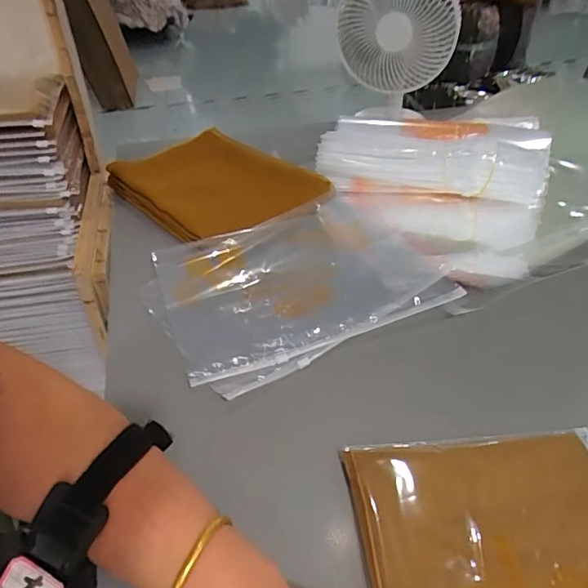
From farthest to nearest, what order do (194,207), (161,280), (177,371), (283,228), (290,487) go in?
(194,207) > (283,228) > (161,280) > (177,371) > (290,487)

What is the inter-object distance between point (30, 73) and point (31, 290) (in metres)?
0.296

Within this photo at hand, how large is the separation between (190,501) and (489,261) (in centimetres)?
44.0

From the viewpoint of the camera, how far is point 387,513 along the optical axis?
0.361 meters

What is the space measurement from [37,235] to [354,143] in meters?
0.437

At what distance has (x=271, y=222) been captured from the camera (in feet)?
2.088

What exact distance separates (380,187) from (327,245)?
13.8 cm

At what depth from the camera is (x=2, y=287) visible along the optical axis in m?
0.688

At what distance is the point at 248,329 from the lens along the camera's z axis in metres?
0.524

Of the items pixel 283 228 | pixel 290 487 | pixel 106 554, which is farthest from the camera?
pixel 283 228

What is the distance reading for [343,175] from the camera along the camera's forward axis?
2.313 feet

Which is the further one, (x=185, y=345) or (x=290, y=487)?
(x=185, y=345)

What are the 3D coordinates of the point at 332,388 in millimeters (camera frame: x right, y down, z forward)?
(36, 88, 465)

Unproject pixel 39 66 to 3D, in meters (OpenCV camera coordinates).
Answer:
(-0.342, -0.306, 0.674)

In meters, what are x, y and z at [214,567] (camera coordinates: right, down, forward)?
(-0.044, 0.152, 0.278)

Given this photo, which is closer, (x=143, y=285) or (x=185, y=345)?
(x=185, y=345)

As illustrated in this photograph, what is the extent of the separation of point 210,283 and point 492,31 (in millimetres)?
946

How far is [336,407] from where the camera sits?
0.459 m

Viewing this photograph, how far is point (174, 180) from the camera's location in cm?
74.0

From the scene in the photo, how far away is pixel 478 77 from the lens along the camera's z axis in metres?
1.181

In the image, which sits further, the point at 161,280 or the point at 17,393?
the point at 161,280

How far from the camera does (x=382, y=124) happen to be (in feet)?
2.435

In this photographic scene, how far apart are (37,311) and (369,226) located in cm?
48.6
